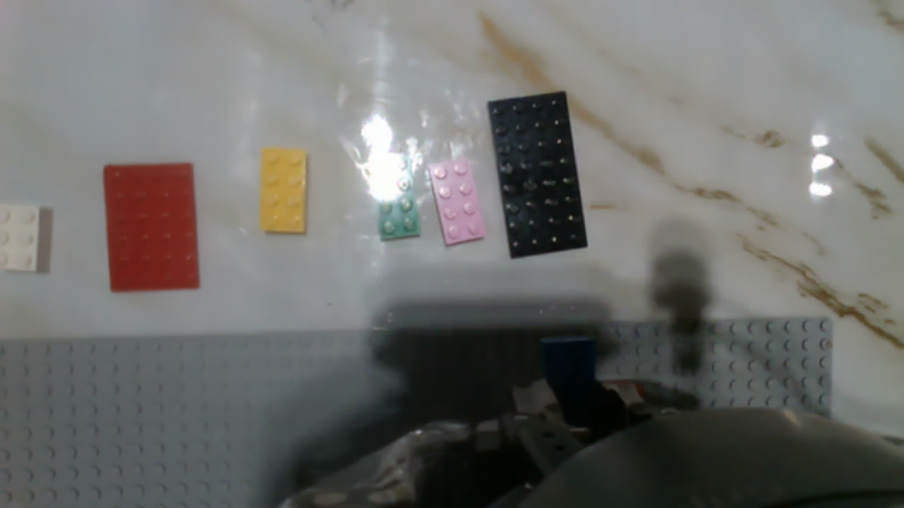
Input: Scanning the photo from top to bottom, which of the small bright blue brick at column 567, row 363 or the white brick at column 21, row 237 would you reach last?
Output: The small bright blue brick.
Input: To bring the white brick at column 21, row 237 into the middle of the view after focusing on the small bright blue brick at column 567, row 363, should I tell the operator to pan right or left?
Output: Left.
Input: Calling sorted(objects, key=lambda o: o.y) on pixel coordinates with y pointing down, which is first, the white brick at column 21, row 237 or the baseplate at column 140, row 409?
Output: The white brick.
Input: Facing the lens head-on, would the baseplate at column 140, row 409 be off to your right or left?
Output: Right.
